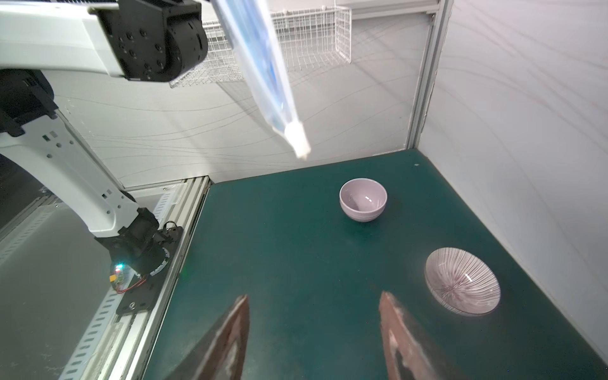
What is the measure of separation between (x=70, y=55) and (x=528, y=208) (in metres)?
0.723

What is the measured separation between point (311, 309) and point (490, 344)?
0.307 meters

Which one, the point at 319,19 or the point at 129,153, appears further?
the point at 129,153

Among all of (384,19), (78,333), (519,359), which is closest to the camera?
(519,359)

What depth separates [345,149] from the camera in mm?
751

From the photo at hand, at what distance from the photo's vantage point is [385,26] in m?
0.563

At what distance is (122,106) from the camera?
576mm

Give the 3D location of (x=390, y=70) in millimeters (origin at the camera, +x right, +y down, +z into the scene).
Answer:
(231, -313, 626)

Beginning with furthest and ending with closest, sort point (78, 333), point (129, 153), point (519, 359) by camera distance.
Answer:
1. point (129, 153)
2. point (78, 333)
3. point (519, 359)

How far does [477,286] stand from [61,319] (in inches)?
32.24

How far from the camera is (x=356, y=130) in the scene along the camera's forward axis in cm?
71.7

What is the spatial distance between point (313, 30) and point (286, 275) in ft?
1.799

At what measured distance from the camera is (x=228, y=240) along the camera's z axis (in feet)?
1.794

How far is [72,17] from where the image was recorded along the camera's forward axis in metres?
0.186

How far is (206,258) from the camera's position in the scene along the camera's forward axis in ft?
1.686

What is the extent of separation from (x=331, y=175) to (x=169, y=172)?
21.30 inches

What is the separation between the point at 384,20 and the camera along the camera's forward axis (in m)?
0.555

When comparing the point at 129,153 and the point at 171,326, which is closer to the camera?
the point at 171,326

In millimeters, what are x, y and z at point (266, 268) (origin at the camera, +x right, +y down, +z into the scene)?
(-103, 176, 484)

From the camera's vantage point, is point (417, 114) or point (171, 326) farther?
point (417, 114)

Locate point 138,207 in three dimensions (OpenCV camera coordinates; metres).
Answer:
(-0.325, 0.039, 0.400)

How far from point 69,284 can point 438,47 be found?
107.7 cm

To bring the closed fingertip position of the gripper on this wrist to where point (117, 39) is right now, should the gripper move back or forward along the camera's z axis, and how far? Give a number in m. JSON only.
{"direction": "forward", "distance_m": 0.095}

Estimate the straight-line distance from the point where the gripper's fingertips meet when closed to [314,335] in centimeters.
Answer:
35.1

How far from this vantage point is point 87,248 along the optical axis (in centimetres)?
55.7

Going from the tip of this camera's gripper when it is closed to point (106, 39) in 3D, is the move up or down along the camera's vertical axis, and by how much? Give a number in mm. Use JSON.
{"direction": "up", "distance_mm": 173}

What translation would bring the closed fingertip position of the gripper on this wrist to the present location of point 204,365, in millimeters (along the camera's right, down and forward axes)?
(-31, -3, -35)
